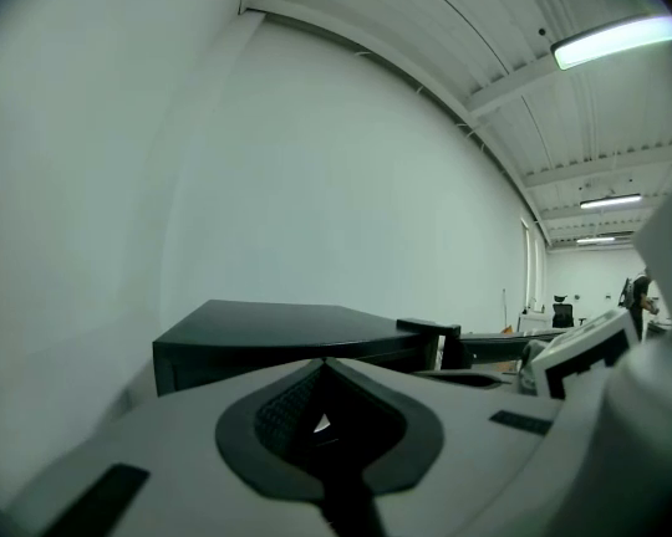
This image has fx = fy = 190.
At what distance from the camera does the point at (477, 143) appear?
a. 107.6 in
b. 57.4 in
b.
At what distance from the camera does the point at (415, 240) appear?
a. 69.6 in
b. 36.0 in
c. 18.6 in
b.
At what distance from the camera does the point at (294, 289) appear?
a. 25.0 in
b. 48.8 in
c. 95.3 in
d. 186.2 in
a.
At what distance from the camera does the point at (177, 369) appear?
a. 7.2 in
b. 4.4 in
b.
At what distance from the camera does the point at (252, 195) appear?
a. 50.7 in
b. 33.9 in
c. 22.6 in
c.
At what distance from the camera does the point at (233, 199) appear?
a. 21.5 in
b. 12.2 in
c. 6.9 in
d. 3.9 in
a.
